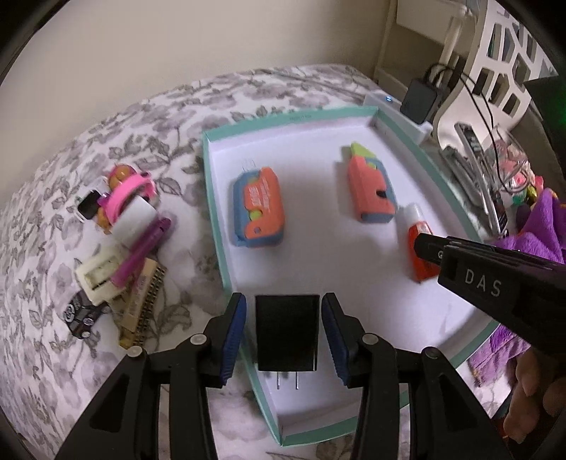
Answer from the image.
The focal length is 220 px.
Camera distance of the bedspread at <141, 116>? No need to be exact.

Approximately 0.28m

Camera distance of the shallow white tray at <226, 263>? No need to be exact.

Approximately 0.15m

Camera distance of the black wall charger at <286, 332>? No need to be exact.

Approximately 0.12m

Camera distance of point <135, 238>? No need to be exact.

Approximately 0.15m

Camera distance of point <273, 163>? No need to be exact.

Approximately 0.22m

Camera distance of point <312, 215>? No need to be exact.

Approximately 0.19m

